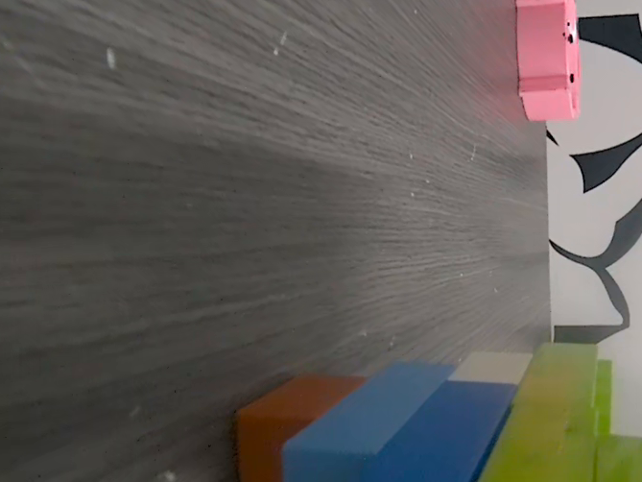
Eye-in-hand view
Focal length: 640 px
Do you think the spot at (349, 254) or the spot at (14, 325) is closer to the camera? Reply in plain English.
Between the spot at (14, 325) and the spot at (349, 254), the nearer to the camera turns out to be the spot at (14, 325).

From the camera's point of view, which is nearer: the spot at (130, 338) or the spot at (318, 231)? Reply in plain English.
Of the spot at (318, 231) and the spot at (130, 338), the one nearer the lens is the spot at (130, 338).

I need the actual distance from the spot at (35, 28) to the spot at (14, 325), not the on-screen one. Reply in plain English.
Measured in 3D, the distance from the spot at (35, 28) to the spot at (14, 325) is 4.1 cm.

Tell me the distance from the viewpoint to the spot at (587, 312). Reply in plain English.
From the viewpoint of this photo, the spot at (587, 312) is 68.4 cm away.

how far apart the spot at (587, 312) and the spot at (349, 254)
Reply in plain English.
Between the spot at (587, 312) and the spot at (349, 254), the distance is 56.2 cm.

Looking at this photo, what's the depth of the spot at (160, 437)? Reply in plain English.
Seen from the camera, the spot at (160, 437) lies at a depth of 13.1 cm.

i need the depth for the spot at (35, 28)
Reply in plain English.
The distance between the lens and the spot at (35, 28) is 11.5 cm.

